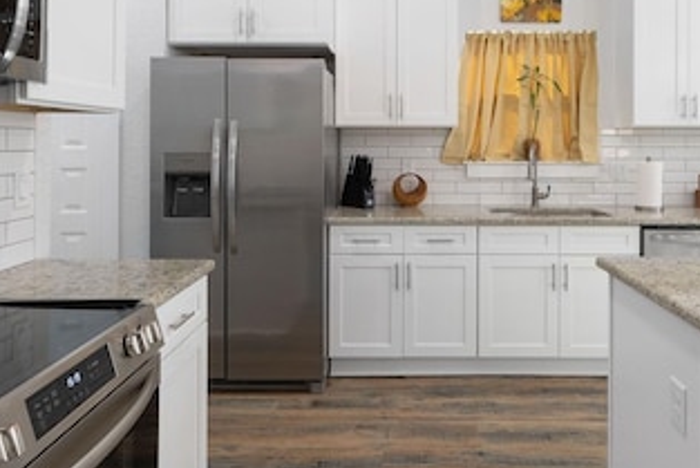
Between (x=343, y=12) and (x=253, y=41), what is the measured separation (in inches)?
22.6

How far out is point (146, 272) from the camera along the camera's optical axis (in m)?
2.08

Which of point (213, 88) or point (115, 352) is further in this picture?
point (213, 88)

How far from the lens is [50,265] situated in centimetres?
220

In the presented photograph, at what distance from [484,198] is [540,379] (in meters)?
1.15

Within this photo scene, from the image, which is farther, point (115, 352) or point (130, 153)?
point (130, 153)

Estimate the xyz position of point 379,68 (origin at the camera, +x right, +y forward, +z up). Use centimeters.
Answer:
(18, 381, 98)

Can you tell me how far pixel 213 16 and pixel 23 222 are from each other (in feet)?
5.89

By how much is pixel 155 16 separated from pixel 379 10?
1251 mm

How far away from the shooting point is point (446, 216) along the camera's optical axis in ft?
11.9

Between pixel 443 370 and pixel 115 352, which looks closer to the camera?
pixel 115 352

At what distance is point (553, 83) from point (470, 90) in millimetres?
532

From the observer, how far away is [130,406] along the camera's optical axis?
1525 millimetres

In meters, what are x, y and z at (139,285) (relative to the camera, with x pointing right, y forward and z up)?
(-0.56, 1.88, -0.13)

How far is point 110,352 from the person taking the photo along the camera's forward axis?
1.43 metres

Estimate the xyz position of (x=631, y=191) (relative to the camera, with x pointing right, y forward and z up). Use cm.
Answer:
(182, 415, 28)

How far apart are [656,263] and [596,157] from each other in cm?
220

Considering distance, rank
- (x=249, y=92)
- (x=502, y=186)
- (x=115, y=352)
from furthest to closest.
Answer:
(x=502, y=186) → (x=249, y=92) → (x=115, y=352)

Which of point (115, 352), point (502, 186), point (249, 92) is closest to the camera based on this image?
point (115, 352)

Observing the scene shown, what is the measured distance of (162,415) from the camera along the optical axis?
6.34ft

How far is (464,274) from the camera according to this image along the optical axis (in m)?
3.63

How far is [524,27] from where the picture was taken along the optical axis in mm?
4090

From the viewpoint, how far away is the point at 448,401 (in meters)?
3.41
